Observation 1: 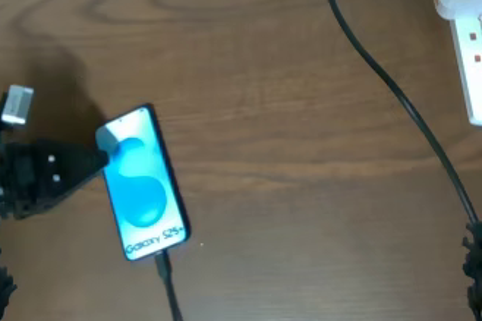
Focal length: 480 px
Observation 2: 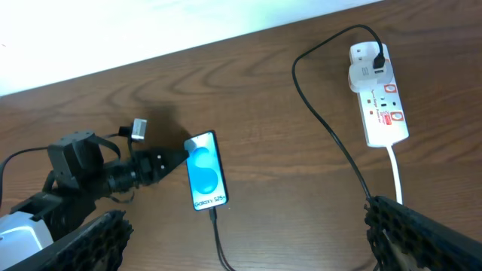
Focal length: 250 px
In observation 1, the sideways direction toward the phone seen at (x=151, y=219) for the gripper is left.
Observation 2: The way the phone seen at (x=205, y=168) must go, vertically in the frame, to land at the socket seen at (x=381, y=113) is up.
